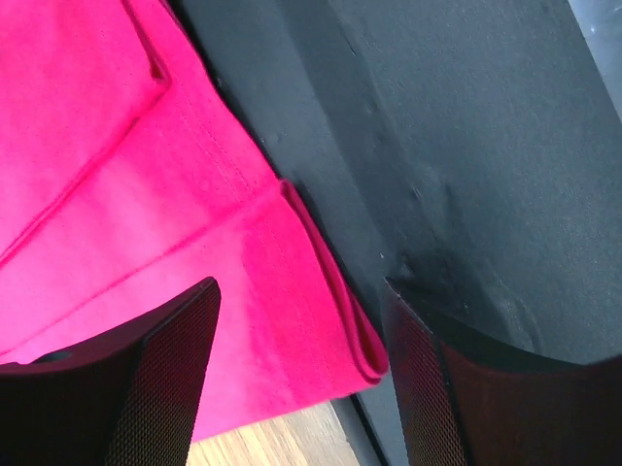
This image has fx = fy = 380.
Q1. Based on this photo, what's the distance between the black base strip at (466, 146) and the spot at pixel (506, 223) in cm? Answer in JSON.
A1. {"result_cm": 3.0}

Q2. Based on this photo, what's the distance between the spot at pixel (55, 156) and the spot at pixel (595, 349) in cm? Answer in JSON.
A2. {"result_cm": 26.1}

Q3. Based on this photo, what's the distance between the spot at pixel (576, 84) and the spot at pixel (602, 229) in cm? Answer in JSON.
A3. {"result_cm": 4.5}

